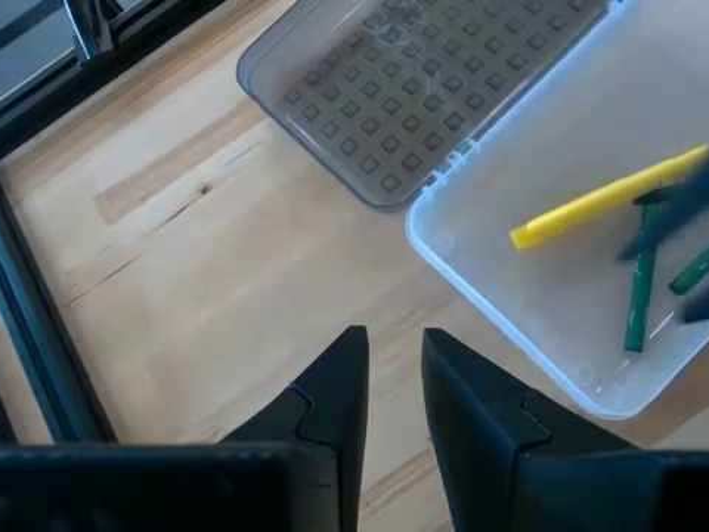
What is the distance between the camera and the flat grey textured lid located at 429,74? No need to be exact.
approximately 281 mm
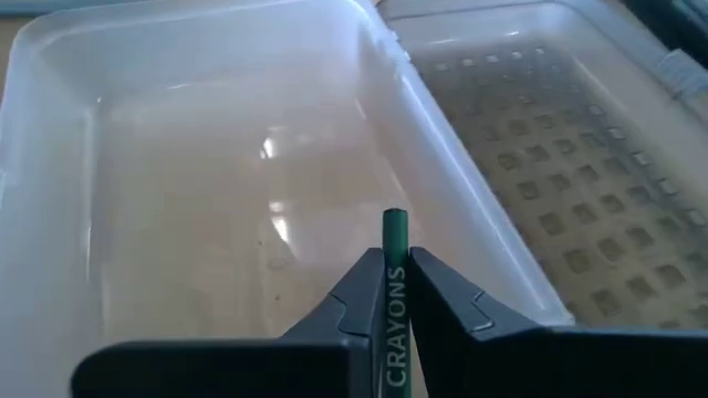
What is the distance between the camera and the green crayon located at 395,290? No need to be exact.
approximately 93 mm
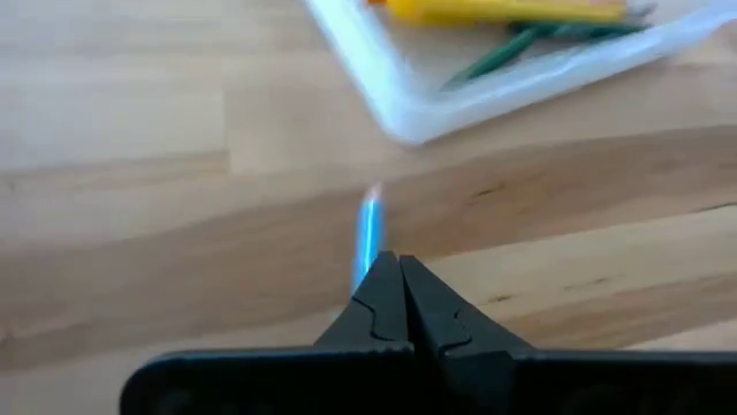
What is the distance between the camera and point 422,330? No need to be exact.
approximately 74 mm
